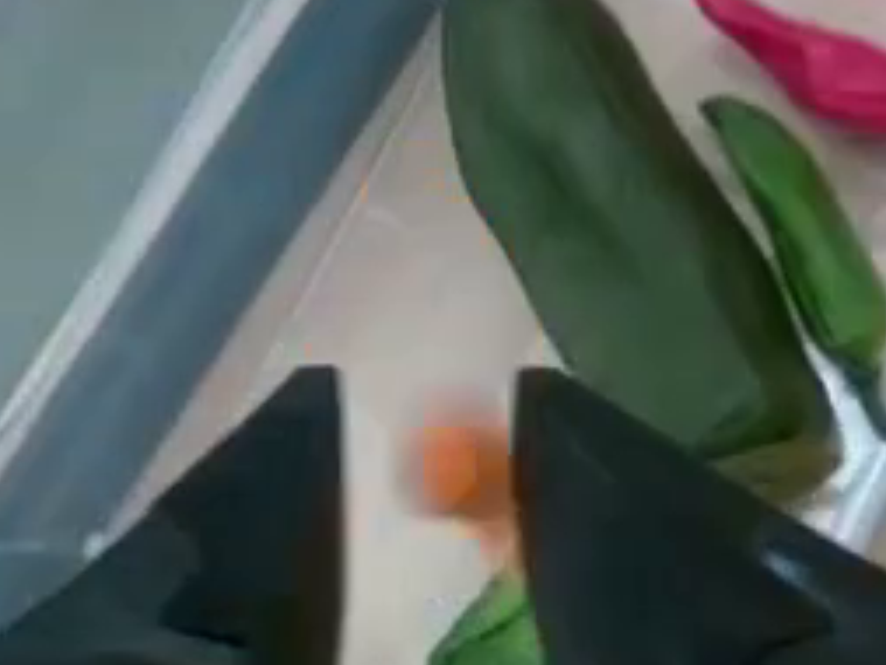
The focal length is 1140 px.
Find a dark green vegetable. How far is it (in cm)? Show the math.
Pixel: (828, 271)
Opposite edges: (741, 99), (882, 381)
Span in the image = sqrt((882 - 741)**2 + (381 - 99)**2) = 315 px
Real span ~ 5.8 cm
Depth = focal length * real span / span in the image = 1140 * 5.8 / 315 = 21.0 cm
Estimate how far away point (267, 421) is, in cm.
9.2
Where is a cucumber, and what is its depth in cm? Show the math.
Pixel: (635, 253)
Opposite edges: (518, 281), (702, 166)
Span in the image = sqrt((702 - 518)**2 + (281 - 166)**2) = 217 px
Real span ~ 3.8 cm
Depth = focal length * real span / span in the image = 1140 * 3.8 / 217 = 20.0 cm
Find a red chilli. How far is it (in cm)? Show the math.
Pixel: (852, 82)
Opposite edges: (825, 117), (856, 39)
Span in the image = sqrt((856 - 825)**2 + (117 - 39)**2) = 84 px
Real span ~ 1.5 cm
Depth = focal length * real span / span in the image = 1140 * 1.5 / 84 = 20.4 cm
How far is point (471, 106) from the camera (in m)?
0.222
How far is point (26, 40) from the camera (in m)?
1.629
